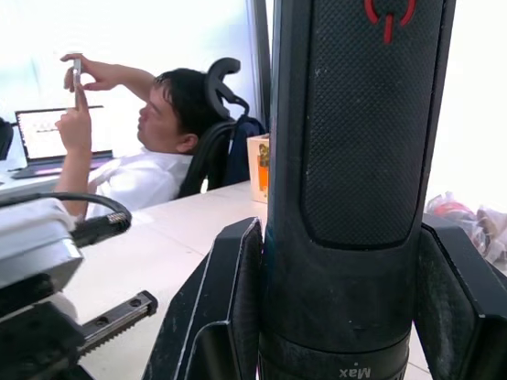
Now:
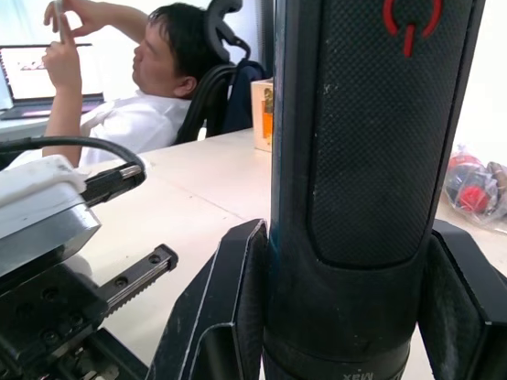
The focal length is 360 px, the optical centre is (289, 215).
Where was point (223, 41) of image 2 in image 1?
[223, 100]
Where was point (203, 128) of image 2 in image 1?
[205, 182]
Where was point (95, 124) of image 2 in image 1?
[102, 181]
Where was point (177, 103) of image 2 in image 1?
[180, 158]
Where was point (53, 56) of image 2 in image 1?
[67, 120]
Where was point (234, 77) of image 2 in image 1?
[234, 133]
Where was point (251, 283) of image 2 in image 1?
on the gripper
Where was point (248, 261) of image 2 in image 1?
on the gripper
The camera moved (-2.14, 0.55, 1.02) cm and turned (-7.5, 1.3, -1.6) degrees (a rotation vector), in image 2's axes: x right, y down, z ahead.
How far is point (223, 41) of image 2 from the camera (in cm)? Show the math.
Match in image 1: (223, 100)
Lens distortion: small
With the camera's turn undone = (223, 100) rotated by (7.5, -1.3, 1.6) degrees = (215, 43)
Parallax in x = 215 − 223 = -8 px, too small to triangulate
Depth ≈ 87.4 cm
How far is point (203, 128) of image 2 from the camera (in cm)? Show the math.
Match in image 1: (205, 182)
Lens distortion: small
With the camera's turn undone = (205, 182) rotated by (7.5, -1.3, 1.6) degrees = (196, 131)
Parallax in x = 196 − 203 = -7 px, too small to triangulate
Depth ≈ 86.6 cm
